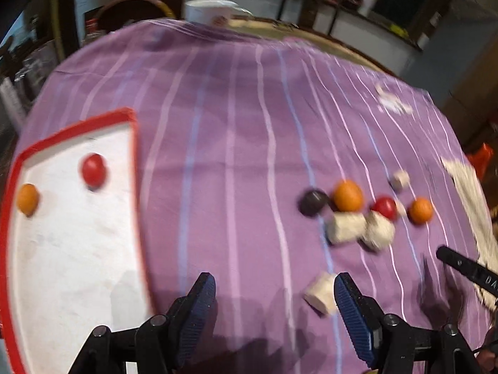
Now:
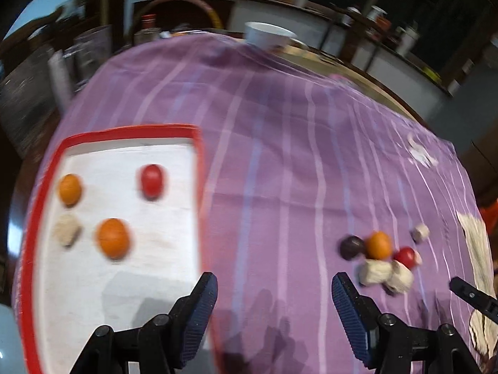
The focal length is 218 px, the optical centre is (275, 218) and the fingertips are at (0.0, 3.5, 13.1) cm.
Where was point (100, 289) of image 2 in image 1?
[59, 289]
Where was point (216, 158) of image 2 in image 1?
[156, 136]
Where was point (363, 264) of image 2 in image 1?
[331, 221]
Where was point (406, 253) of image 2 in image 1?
[384, 203]
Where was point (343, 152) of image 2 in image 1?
[298, 106]
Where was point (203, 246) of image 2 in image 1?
[144, 224]
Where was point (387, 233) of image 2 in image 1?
[357, 183]
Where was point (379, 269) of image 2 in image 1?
[351, 223]
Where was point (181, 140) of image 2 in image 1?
[119, 125]
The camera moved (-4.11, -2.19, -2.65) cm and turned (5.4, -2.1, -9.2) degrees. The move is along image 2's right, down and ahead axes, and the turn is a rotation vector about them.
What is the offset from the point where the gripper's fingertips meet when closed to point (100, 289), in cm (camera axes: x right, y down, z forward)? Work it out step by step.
In image 1: (59, 289)
Lens distortion: too large to triangulate
Estimated depth ≈ 14.6 cm
Right of the camera ≈ -16.3 cm
Down from the camera ≈ 6.6 cm
From the fingertips = (right, down, depth) - fingertips = (-16.3, 6.6, 14.6) - (0.0, 3.5, 13.1) = (-16.3, 3.1, 1.5) cm
Between the fingers? no
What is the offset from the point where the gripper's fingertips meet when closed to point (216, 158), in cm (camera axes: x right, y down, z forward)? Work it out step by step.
In image 1: (156, 136)
Lens distortion: too large to triangulate
Estimated depth ≈ 24.8 cm
Right of the camera ≈ -7.1 cm
Down from the camera ≈ -7.2 cm
From the fingertips = (right, down, depth) - fingertips = (-7.1, -7.2, 24.8) - (0.0, 3.5, 13.1) = (-7.1, -10.7, 11.7) cm
Between the fingers? no
